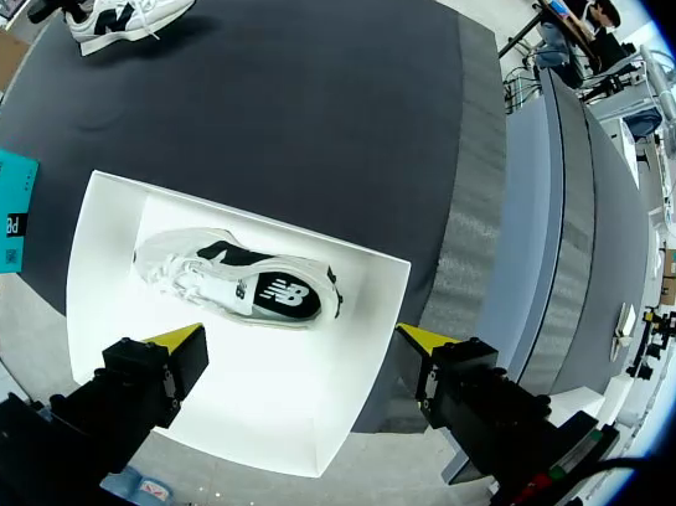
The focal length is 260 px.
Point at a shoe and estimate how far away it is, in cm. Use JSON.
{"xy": [200, 266], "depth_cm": 29.0}
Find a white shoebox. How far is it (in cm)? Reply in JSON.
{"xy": [274, 403], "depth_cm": 36.2}
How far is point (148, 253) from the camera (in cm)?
31.4
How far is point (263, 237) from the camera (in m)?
0.377
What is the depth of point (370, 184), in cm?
38.4
